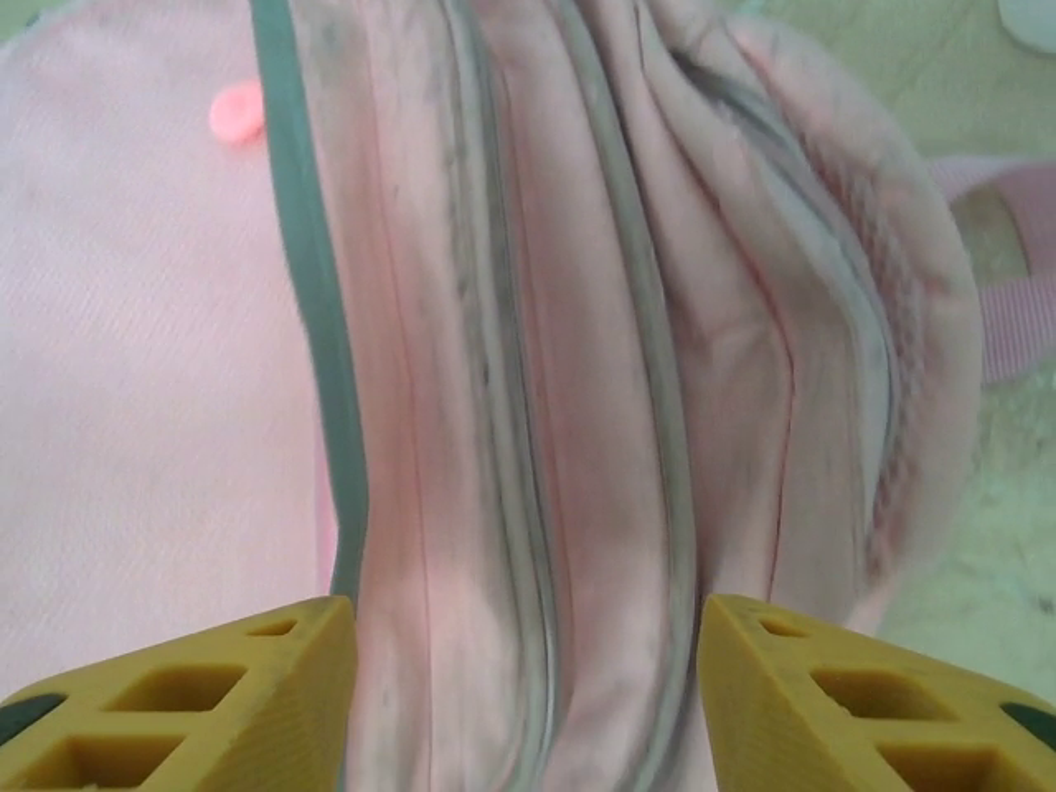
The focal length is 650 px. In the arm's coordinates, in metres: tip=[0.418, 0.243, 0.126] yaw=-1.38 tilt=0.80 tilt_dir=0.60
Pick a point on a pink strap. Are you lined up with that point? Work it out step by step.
Pink strap: at (1020, 304)
Going straight down, the gripper lands at: (622, 615)
Offset right in the image: about 0.097 m
Offset up in the image: about 0.075 m
Image right, in the arm's axes = (cos(yaw), sin(yaw)) = (cos(-1.38), sin(-1.38)) = (0.190, -0.982)
Image up, in the arm's axes = (-sin(yaw), cos(yaw)) = (0.982, 0.190)
Move = offset right * image right + offset up * image up = 0.097 * (0.190, -0.982) + 0.075 * (0.982, 0.190) = (0.092, -0.081) m
Goal = tip + move = (0.418, 0.243) + (0.092, -0.081) = (0.510, 0.162) m
Distance to move = sqrt(0.092^2 + (-0.081)^2) = 0.123 m
Lined up (within 0.02 m)? 0.123 >= 0.02, so no
